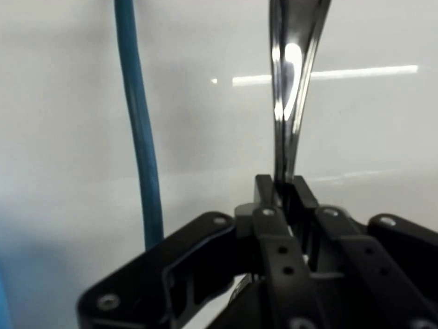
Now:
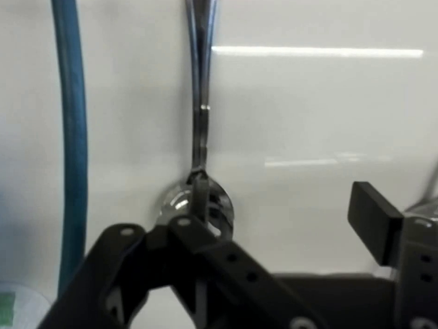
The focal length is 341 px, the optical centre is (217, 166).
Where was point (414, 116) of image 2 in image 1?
[431, 153]
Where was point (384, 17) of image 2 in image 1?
[396, 70]
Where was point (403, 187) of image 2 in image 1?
[428, 217]
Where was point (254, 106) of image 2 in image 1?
hidden
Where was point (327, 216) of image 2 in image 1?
hidden
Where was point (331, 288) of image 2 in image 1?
on the gripper
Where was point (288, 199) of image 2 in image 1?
hidden
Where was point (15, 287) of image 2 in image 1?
out of view
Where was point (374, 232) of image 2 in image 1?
on the gripper
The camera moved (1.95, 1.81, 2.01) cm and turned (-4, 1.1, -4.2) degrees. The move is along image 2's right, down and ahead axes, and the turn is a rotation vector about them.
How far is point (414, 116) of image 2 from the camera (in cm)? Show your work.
In image 1: (431, 153)
Lens distortion: small
With the camera's turn undone = (431, 153) rotated by (4, -1.1, 4.2) degrees = (424, 145)
Disparity in y = 145 - 116 = 29 px
Pixels from centre = 145 - 166 = -21 px
Depth = (focal length · move down - pixels from centre · move ahead) / disparity = (341 · 1.81 - (-21) · 2.01) / 29 = (617.21 - (-42.21)) / 29 = 659.42 / 29 = 22.7 cm
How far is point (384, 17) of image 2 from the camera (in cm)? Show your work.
In image 1: (396, 70)
Lens distortion: small
With the camera's turn undone = (396, 70) rotated by (4, -1.1, 4.2) degrees = (399, 58)
Disparity in y = 58 - 17 = 41 px
Pixels from centre = 58 - 166 = -108 px
Depth = (focal length · move down - pixels from centre · move ahead) / disparity = (341 · 1.81 - (-108) · 2.01) / 41 = (617.21 - (-217.08)) / 41 = 834.29 / 41 = 20.3 cm
